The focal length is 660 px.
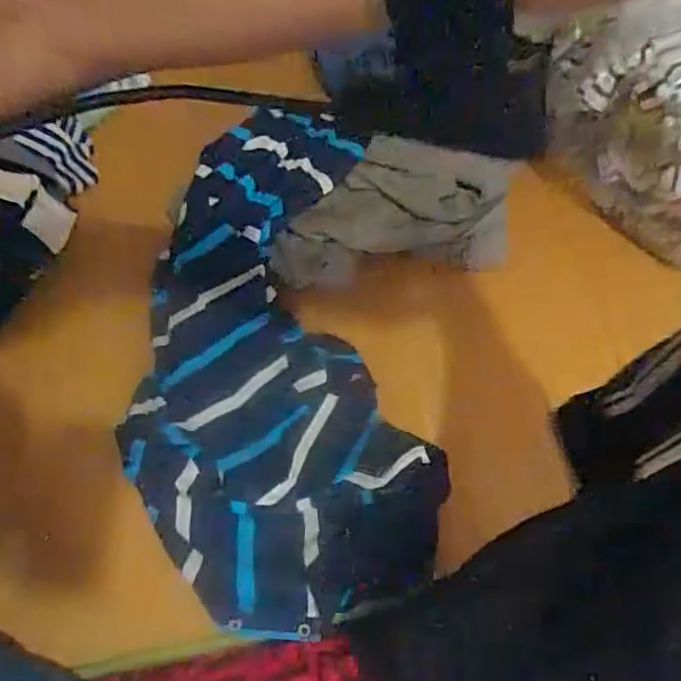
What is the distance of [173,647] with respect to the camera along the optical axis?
54.2cm

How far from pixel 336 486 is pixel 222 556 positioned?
0.373 feet

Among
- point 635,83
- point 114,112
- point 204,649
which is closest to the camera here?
point 204,649

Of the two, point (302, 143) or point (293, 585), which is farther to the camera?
point (302, 143)

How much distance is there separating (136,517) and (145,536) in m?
0.02

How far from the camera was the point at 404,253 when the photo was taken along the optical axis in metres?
0.68

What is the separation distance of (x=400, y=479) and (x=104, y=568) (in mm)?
266

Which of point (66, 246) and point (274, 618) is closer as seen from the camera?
point (274, 618)

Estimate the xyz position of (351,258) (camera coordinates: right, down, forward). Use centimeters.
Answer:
(1.2, -8.5, 67.6)

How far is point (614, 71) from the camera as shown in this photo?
2.084ft

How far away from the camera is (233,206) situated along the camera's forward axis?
661mm

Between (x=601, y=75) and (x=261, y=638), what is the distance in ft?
1.98

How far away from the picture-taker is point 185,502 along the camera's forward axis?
1.890ft

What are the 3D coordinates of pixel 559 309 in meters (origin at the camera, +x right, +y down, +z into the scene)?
(0.279, -0.039, 0.838)

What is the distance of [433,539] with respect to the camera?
0.56 metres

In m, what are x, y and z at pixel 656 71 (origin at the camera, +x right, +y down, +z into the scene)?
(0.300, -0.255, 0.626)

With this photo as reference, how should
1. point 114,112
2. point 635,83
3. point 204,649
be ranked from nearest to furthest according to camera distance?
1. point 204,649
2. point 635,83
3. point 114,112

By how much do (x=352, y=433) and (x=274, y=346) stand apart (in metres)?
0.11

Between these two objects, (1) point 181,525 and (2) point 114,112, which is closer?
(1) point 181,525

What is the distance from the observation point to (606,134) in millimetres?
668

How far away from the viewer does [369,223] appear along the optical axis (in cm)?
67.2

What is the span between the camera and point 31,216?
2.180 feet

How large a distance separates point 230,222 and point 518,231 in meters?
0.35
